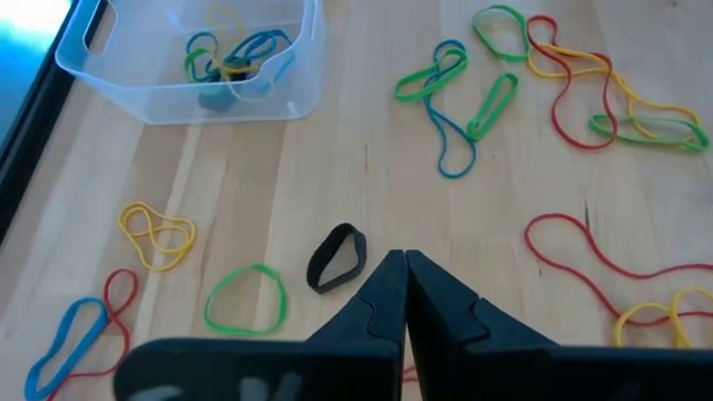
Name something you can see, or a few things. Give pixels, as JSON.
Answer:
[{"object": "black band", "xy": [335, 256]}]

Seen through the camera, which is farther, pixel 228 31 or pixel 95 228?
pixel 228 31

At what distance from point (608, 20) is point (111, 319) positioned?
48.9cm

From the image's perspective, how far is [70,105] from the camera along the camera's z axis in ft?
1.190

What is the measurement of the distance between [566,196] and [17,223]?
0.459m

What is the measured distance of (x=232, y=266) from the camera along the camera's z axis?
276 mm

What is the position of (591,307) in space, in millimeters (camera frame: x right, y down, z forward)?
(152, 68, 235)

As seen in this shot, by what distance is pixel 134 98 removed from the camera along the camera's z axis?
297 mm

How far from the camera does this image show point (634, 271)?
24.1cm

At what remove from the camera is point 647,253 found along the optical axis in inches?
9.60

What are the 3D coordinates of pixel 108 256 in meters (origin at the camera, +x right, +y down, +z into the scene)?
(-0.206, 0.043, 0.293)

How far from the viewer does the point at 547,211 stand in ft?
0.866

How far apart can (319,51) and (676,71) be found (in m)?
0.302

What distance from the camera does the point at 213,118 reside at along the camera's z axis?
0.329m

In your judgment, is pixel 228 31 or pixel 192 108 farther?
pixel 228 31

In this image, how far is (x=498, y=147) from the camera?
11.36 inches

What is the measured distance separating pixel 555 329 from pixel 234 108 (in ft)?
0.975

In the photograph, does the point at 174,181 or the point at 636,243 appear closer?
the point at 636,243
